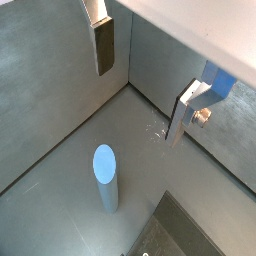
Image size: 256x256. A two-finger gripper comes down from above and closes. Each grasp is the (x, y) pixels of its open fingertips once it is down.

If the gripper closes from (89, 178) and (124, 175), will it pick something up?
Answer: Yes

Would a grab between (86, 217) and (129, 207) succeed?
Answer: No

